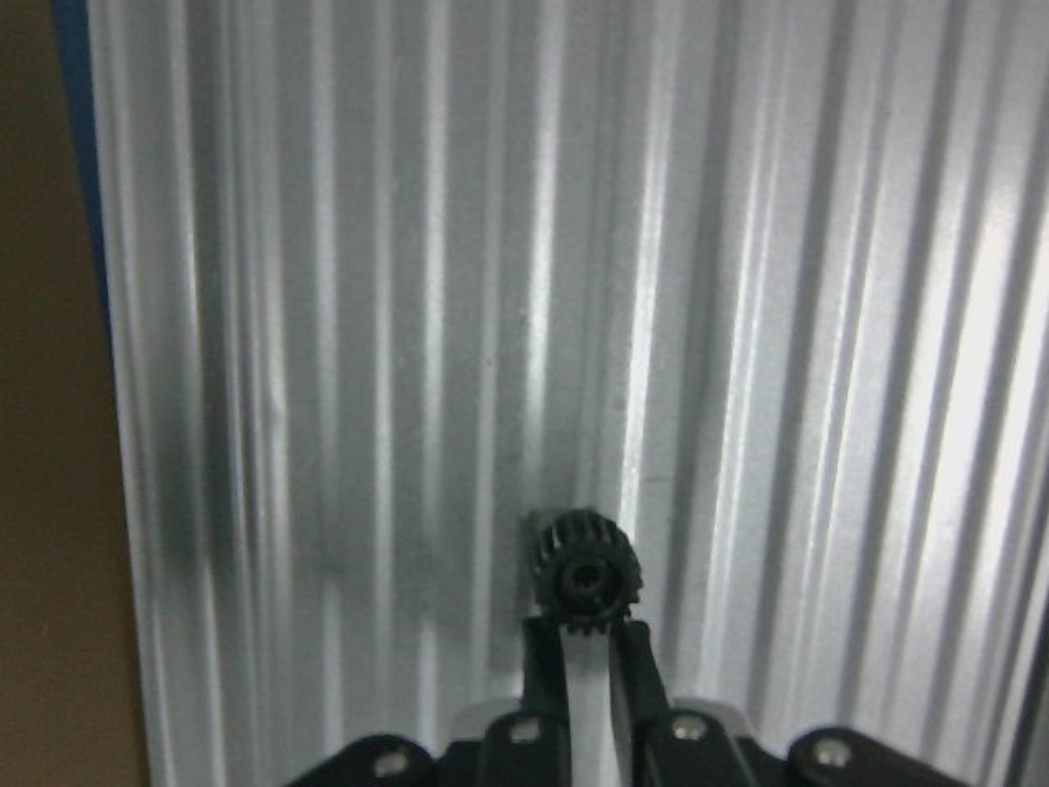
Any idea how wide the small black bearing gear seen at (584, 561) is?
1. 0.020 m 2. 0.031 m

1

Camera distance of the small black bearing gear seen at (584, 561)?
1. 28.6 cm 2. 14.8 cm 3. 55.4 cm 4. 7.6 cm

2

